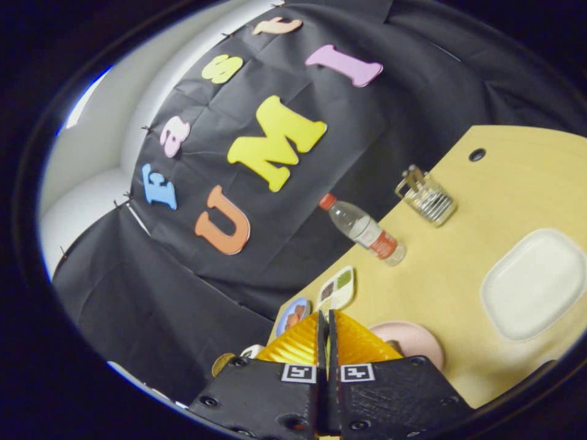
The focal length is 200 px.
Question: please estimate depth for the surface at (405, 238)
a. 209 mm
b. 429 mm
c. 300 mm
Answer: b

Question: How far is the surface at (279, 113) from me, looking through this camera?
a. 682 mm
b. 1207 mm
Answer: a

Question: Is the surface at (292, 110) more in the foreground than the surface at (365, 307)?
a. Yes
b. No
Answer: b

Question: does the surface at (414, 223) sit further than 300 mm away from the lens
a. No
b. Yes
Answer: b

